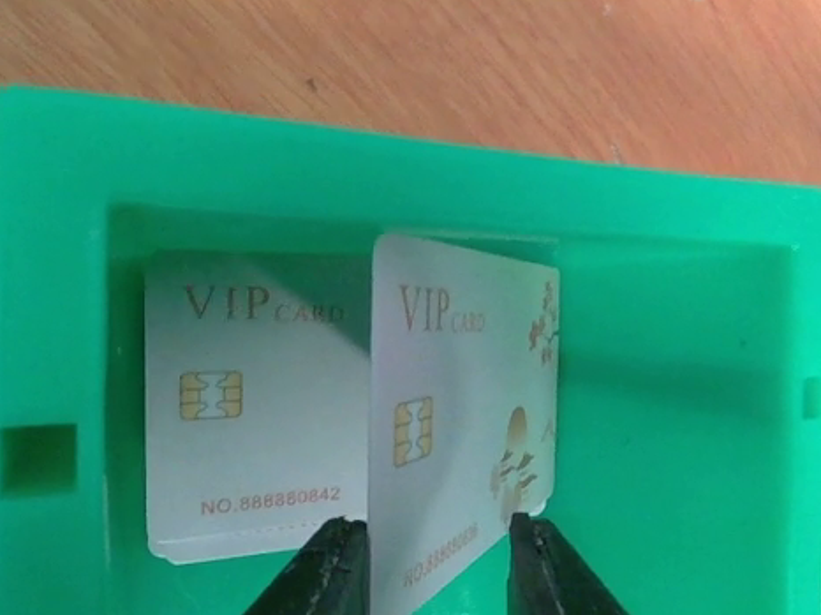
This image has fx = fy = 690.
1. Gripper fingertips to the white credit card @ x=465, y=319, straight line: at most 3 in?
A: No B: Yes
B
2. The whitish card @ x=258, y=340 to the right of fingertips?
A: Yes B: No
B
